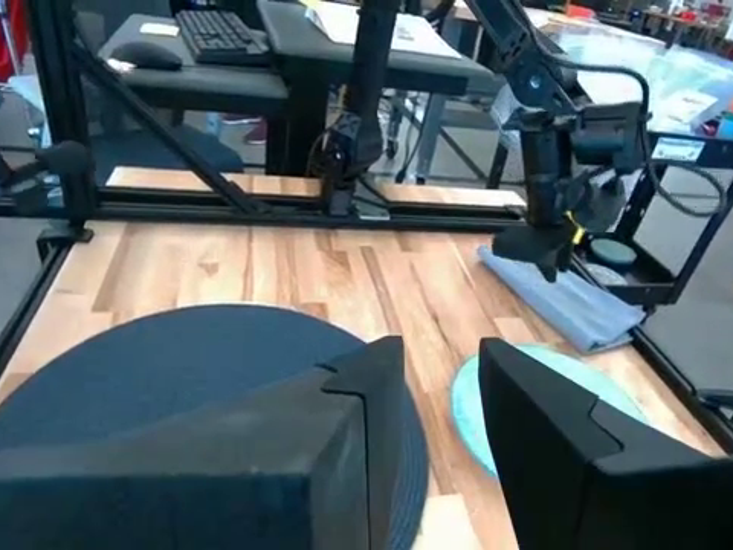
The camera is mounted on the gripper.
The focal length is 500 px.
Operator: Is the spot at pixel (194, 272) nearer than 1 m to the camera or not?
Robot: Yep.
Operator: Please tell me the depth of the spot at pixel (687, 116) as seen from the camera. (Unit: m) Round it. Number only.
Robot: 1.43
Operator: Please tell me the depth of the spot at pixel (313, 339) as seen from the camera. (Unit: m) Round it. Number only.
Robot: 0.57
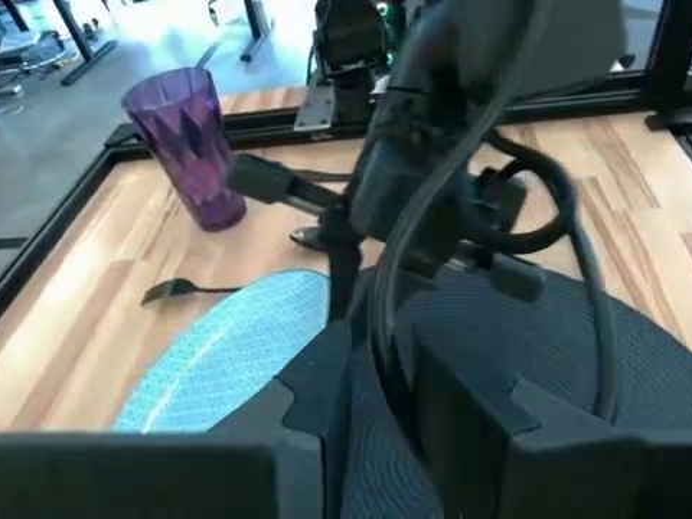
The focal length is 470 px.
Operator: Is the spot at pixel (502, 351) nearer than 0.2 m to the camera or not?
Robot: Nope.
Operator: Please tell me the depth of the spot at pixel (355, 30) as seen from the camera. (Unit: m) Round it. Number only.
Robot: 0.53
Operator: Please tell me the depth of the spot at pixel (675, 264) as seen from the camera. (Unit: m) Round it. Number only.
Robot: 0.39
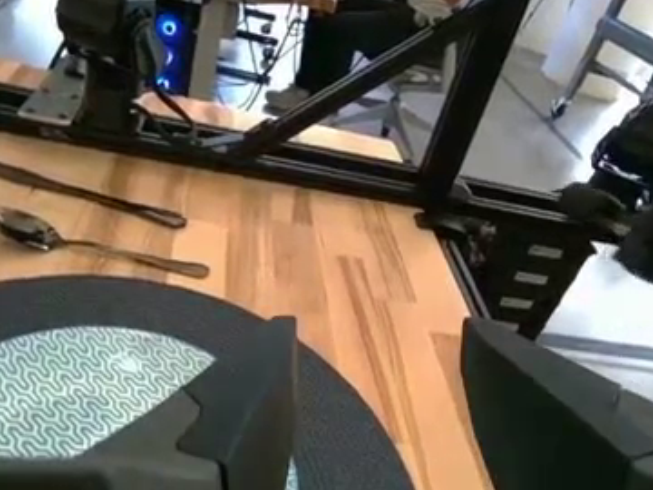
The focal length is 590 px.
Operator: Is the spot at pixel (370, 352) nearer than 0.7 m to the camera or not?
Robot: Yep.
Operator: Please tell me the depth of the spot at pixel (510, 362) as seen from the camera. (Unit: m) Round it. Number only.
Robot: 0.08
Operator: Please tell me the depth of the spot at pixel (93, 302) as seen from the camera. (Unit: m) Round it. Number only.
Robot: 0.43
